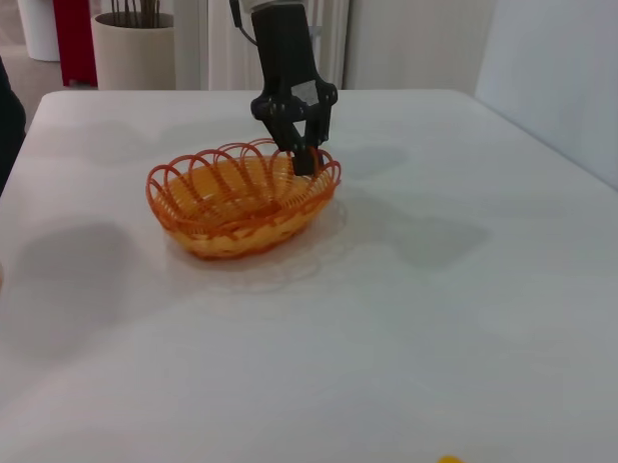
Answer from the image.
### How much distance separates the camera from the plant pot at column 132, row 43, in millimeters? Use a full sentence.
The estimated depth of the plant pot at column 132, row 43 from the camera is 2150 mm.

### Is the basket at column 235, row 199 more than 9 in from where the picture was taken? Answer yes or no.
Yes.

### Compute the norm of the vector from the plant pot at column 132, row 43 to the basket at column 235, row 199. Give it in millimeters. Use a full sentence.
The plant pot at column 132, row 43 and the basket at column 235, row 199 are 1819 mm apart.

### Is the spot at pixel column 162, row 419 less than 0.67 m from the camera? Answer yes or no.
Yes.

